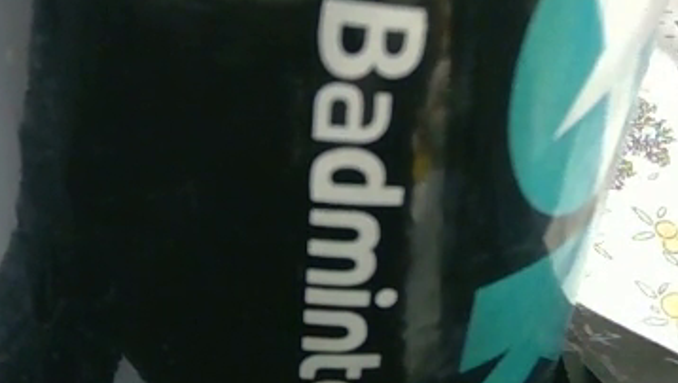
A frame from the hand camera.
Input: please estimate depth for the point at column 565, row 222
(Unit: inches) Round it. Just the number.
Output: 3
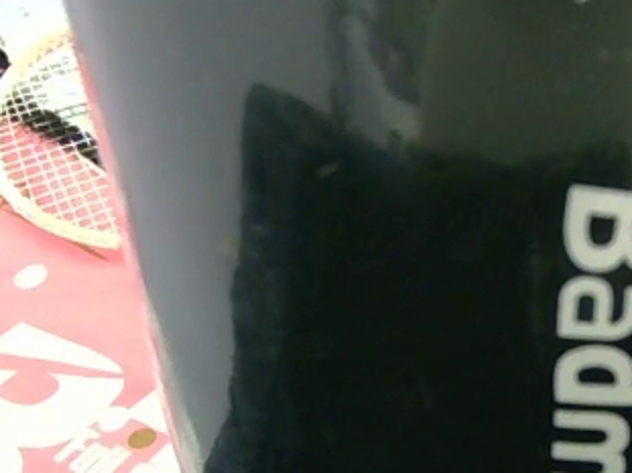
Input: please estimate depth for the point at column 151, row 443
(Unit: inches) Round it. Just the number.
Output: 15
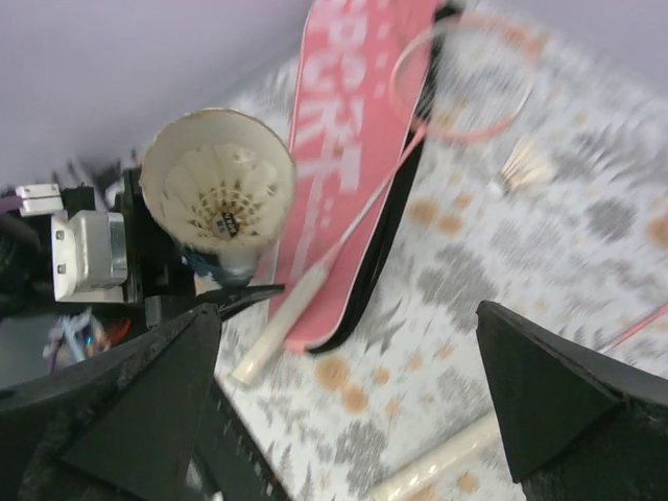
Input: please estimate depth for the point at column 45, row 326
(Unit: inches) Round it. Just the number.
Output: 25
